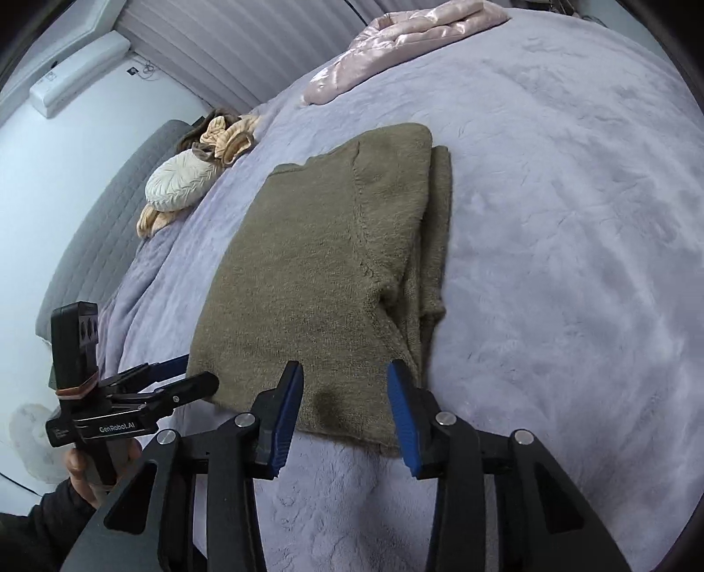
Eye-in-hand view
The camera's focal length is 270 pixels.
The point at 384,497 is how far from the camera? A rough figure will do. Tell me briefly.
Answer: The point at 384,497 is at a depth of 11 cm.
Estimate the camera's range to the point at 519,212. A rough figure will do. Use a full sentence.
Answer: From the lens, the point at 519,212 is about 14 cm away.
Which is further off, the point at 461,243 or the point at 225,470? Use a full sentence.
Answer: Between the point at 461,243 and the point at 225,470, the greater distance from the camera belongs to the point at 461,243.
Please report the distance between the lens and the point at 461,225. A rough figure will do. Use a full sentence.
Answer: The distance between the lens and the point at 461,225 is 16 cm.
